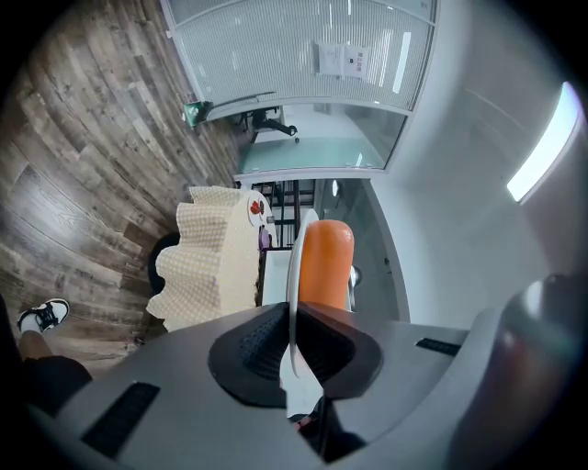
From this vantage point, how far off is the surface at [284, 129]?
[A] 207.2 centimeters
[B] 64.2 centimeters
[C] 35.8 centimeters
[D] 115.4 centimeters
A
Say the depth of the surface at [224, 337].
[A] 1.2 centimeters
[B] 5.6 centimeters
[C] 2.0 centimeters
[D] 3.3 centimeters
B
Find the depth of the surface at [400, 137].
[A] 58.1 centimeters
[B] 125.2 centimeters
B
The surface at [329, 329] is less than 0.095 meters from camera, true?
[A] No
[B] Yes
B
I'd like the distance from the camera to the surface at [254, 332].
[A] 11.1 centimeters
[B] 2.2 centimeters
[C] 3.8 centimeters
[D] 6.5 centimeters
D
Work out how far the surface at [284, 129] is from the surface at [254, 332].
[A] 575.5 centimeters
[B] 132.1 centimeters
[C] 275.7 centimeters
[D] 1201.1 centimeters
C
